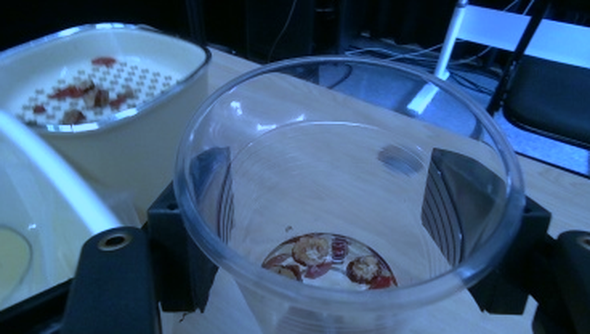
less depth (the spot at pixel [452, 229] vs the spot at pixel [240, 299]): the spot at pixel [452, 229]
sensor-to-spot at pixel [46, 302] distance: 6.5cm
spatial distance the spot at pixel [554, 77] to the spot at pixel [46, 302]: 114.3cm
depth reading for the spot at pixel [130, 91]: 26.6cm
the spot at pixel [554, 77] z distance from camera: 90.6cm
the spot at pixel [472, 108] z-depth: 9.3cm
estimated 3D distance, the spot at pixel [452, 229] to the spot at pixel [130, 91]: 25.0cm
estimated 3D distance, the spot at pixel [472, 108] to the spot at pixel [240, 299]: 21.7cm
